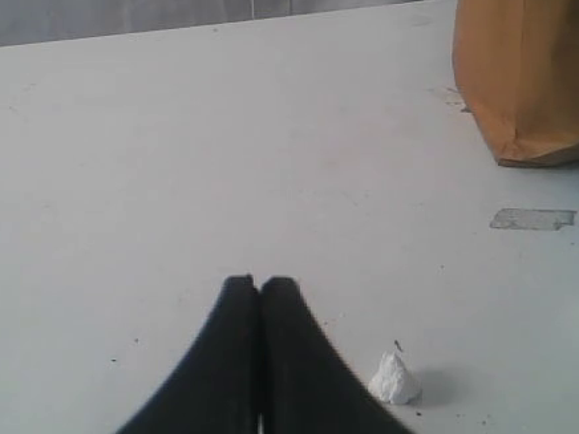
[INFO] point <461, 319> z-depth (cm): 34.8
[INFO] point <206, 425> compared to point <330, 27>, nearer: point <206, 425>
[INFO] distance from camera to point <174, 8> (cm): 78.1
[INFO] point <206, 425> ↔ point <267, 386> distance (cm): 2.0
